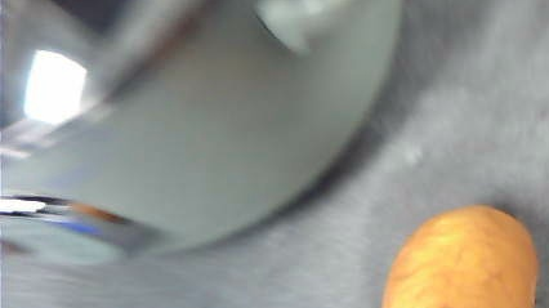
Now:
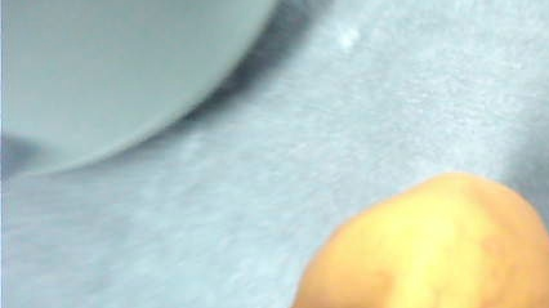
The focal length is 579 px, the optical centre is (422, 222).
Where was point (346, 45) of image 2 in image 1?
[411, 161]
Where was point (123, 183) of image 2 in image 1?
[217, 264]
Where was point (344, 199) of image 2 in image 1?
hidden
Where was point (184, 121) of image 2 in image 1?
[274, 216]
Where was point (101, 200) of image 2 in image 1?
[198, 277]
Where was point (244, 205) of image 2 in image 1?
[314, 288]
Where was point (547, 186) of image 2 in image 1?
out of view
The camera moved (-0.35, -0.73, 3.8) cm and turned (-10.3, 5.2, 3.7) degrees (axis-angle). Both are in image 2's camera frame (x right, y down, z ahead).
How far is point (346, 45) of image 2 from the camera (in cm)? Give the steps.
In image 1: (411, 161)
Lens distortion: small
Without the rotation = (411, 161) rotated by (10.3, -5.2, -3.7) degrees = (349, 54)
Parallax in y = 54 - 45 = 9 px, too small to triangulate
Estimated depth: about 24.5 cm
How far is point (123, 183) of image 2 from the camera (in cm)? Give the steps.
In image 1: (217, 264)
Lens distortion: small
Without the rotation = (217, 264) rotated by (10.3, -5.2, -3.7) degrees = (155, 175)
Parallax in x = 155 - 123 = 32 px
Pixels from centre = 155 - 422 = -267 px
Depth = (focal length * move right - pixels from centre * move ahead) / parallax = (579 * (-0.35) - (-267) * 3.8) / 32 = (-202.65 - (-1014.6)) / 32 = 811.95 / 32 = 25.4 cm
